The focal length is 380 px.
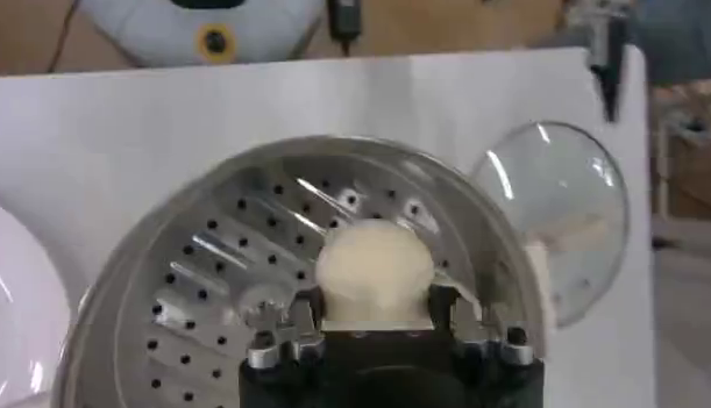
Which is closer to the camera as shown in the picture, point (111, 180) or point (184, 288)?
point (184, 288)

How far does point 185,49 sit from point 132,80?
1.758 ft

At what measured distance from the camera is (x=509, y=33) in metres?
1.33

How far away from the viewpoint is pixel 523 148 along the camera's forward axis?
0.52 m

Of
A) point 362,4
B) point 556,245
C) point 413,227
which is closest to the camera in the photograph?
point 413,227

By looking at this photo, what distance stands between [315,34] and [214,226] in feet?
3.39

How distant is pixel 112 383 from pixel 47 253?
0.553 ft

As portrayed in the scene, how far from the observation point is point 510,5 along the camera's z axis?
1.33 metres

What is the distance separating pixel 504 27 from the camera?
4.348 ft

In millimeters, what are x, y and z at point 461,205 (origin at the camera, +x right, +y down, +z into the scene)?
(79, 1, 282)

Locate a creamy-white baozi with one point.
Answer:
(374, 265)

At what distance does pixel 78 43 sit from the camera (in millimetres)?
990

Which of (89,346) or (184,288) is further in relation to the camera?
(184,288)

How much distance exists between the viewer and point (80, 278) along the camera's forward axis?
375mm

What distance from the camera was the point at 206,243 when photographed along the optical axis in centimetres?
26.8

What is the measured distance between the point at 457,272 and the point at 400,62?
0.27m

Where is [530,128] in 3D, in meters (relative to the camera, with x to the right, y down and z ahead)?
(0.241, -0.104, 0.519)

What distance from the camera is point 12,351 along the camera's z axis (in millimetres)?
354
